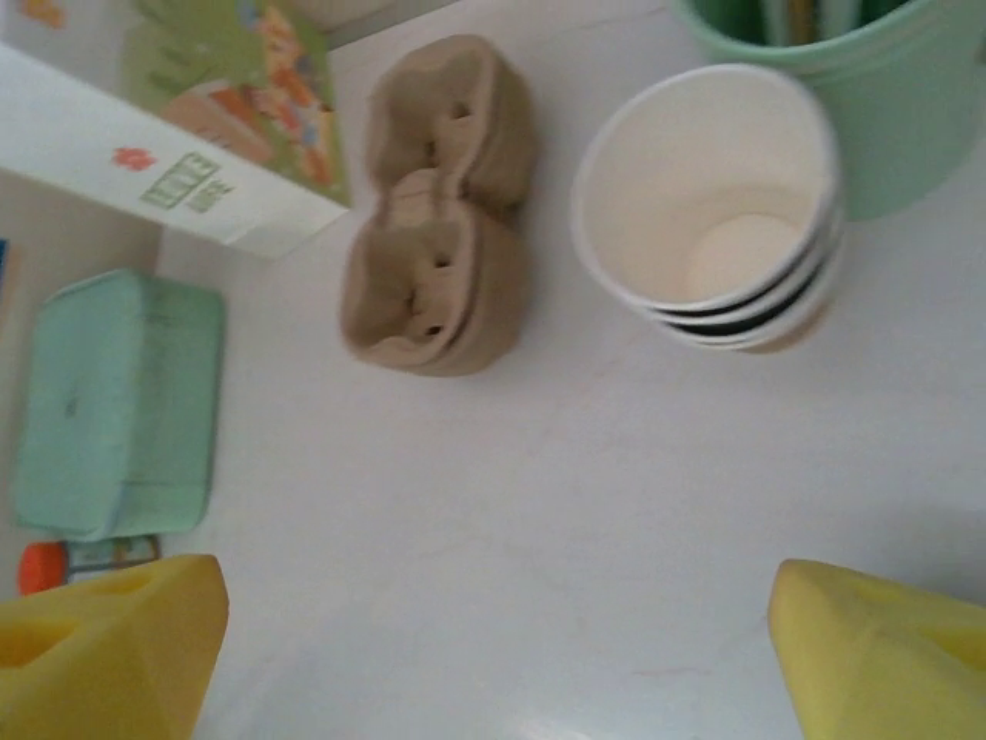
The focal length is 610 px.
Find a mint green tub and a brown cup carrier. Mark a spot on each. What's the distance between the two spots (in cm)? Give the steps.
Mint green tub: pixel (114, 458), depth ≈ 53.5 cm
Brown cup carrier: pixel (450, 131), depth ≈ 43.2 cm
Offset across the image ≈ 39.5 cm
Depth offset = 53.5 - 43.2 = 10.3 cm
Straight-line distance = sqrt(offset across the image^2 + depth offset^2) = sqrt(39.5^2 + 10.3^2) = 40.8 cm
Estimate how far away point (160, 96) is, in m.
0.410
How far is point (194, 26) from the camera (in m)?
0.458
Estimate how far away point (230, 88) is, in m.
0.468
